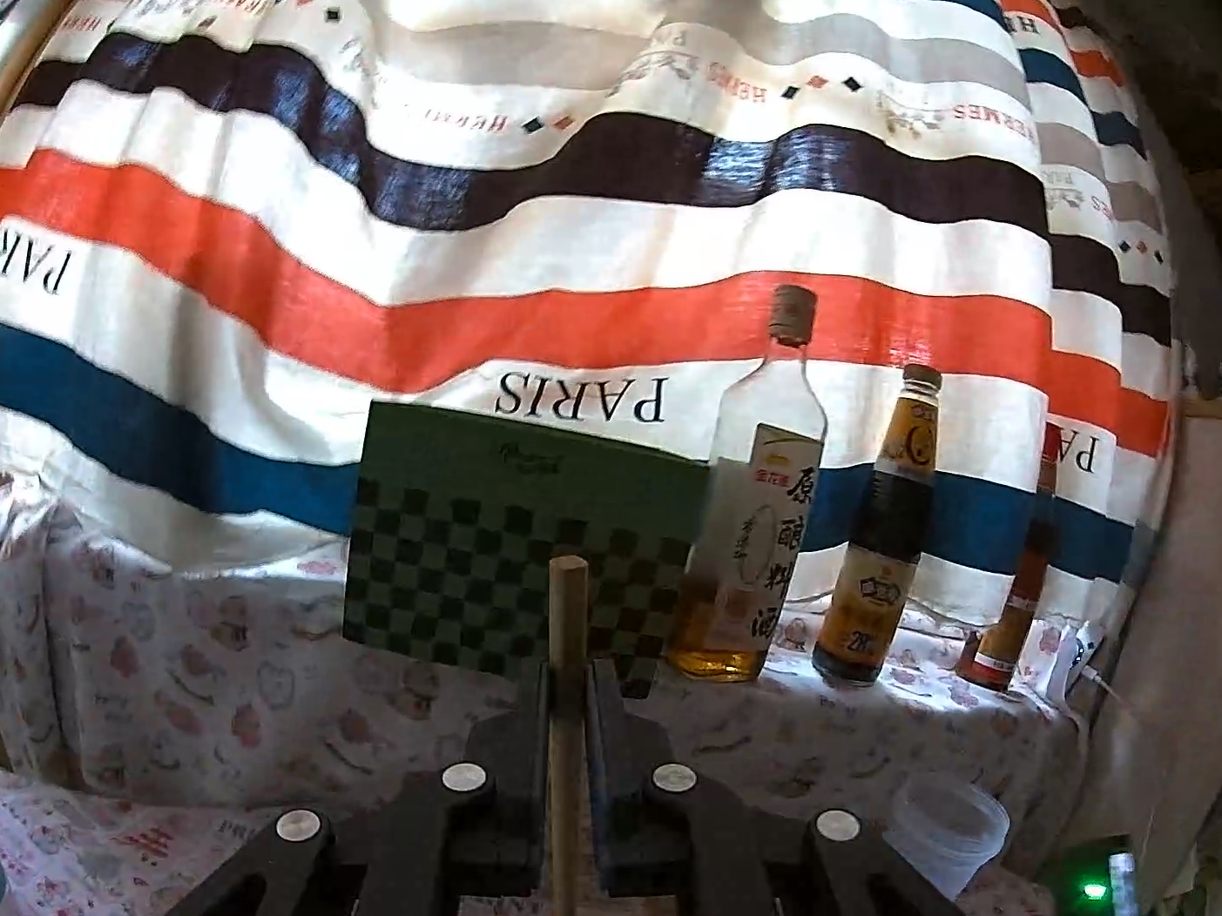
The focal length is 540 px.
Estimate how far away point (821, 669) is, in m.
0.369
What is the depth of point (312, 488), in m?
0.330
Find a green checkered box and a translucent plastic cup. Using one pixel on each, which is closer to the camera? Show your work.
Green checkered box: pixel (510, 555), depth: about 26.9 cm
Translucent plastic cup: pixel (946, 834), depth: about 23.2 cm
Compare the depths: 23.2 < 26.9
Closer: translucent plastic cup
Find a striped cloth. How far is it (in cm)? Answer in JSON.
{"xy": [475, 216], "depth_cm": 32.7}
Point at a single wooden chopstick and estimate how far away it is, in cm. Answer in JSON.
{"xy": [567, 616], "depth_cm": 11.3}
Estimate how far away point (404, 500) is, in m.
0.262
